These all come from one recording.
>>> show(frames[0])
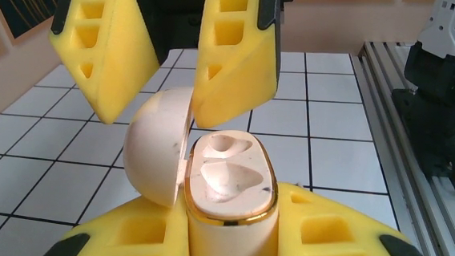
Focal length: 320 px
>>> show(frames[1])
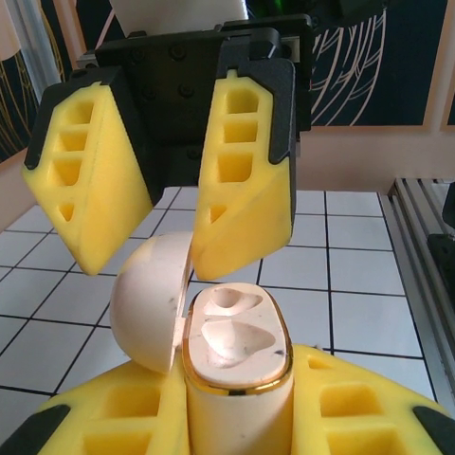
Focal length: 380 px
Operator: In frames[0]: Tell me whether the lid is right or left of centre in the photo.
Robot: left
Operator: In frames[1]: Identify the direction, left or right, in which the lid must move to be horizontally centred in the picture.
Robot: right
